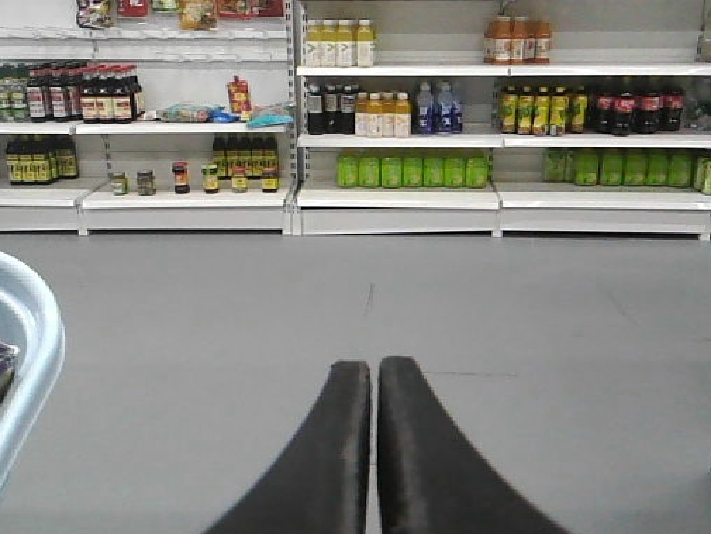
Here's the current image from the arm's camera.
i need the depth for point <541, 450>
Point <541, 450> sits about 166 cm away.
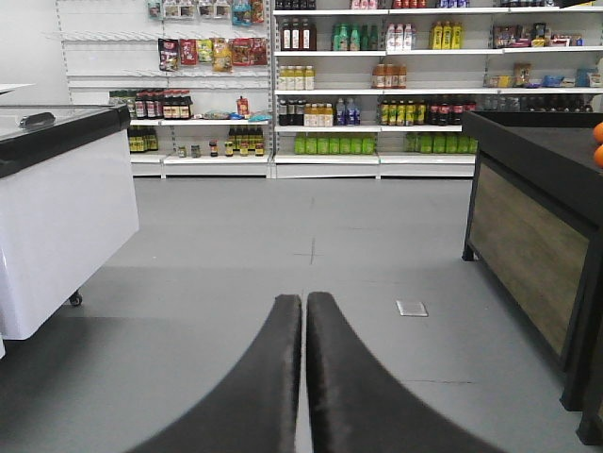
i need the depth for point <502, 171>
Point <502, 171> sits about 189 cm away.
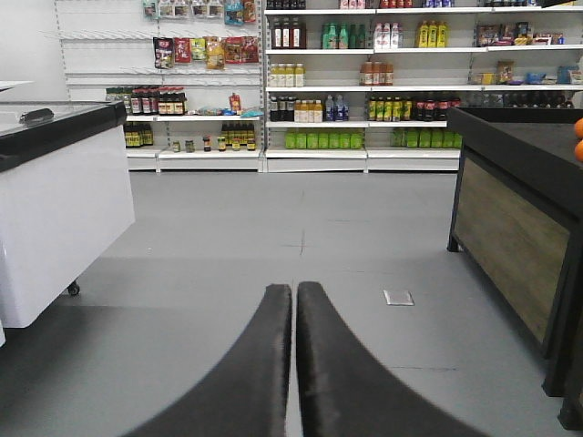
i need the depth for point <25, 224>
Point <25, 224> sits about 120 cm away.
